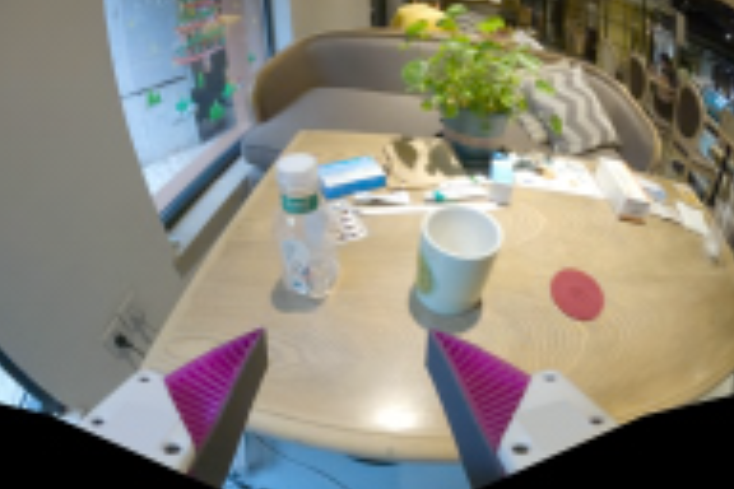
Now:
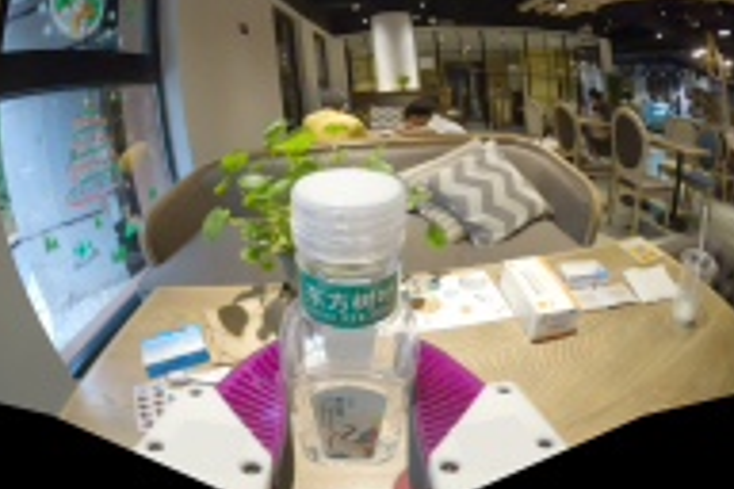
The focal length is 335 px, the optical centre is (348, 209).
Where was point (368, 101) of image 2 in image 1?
[454, 3]
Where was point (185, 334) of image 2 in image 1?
[361, 163]
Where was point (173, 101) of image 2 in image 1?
out of view
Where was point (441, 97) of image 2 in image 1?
[521, 15]
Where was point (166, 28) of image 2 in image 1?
out of view
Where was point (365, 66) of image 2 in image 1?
out of view
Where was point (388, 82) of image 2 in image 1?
out of view
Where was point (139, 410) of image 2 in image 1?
[324, 226]
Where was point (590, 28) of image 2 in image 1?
out of view
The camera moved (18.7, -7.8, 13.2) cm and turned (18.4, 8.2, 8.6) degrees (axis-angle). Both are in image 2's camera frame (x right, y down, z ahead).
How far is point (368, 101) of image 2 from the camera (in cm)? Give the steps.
Match in image 1: (454, 3)
Lens distortion: too large to triangulate
Depth by eye ≈ 439.5 cm
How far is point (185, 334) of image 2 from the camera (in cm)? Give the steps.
Match in image 1: (361, 163)
Lens distortion: too large to triangulate
Depth by eye ≈ 43.5 cm
